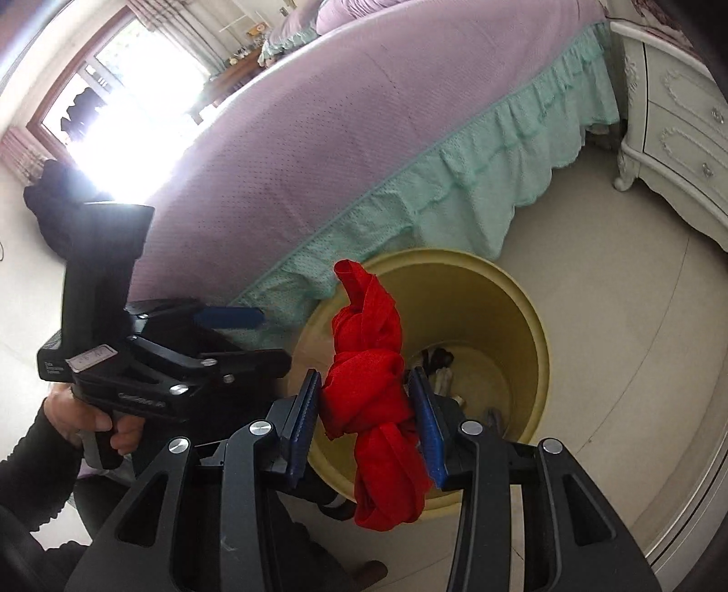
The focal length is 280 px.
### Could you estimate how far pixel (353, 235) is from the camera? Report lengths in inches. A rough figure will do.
Roughly 13 inches.

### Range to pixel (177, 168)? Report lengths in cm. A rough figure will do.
Roughly 22 centimetres.

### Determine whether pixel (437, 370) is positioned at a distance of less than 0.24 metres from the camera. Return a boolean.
False

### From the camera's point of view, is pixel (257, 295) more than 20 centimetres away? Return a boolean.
True

